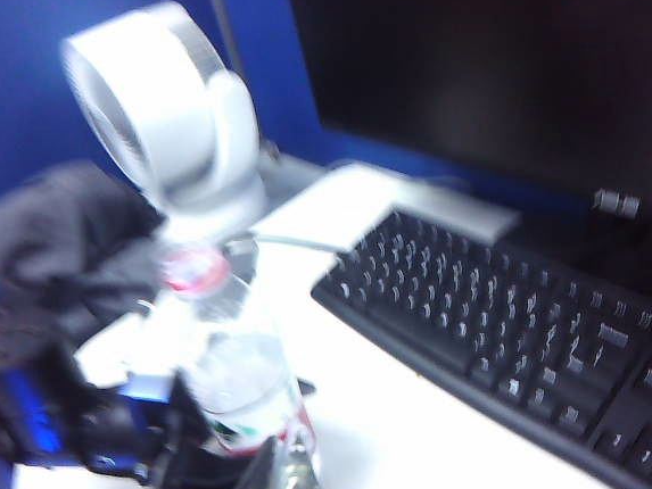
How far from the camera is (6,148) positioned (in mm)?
688

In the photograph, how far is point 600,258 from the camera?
1.510 ft

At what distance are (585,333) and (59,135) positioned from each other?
0.698 metres

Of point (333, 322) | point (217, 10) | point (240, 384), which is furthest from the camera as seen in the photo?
point (217, 10)

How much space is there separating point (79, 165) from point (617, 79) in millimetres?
587

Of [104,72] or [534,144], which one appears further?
[104,72]

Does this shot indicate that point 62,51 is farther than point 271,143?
No

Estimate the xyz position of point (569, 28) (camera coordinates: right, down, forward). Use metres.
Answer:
(0.152, -0.135, 0.322)

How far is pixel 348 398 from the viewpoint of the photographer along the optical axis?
455 millimetres

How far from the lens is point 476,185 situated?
0.642 meters

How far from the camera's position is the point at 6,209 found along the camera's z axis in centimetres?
56.0

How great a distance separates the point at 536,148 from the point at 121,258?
1.516 feet

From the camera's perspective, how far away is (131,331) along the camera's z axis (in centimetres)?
56.9

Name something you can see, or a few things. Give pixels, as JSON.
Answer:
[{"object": "white ring-shaped fan", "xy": [171, 112]}]

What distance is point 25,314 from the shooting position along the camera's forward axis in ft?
1.154

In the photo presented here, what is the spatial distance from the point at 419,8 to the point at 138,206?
17.96 inches

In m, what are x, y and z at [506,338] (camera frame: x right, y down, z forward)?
(0.152, 0.079, 0.436)

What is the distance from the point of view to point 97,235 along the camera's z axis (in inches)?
24.09
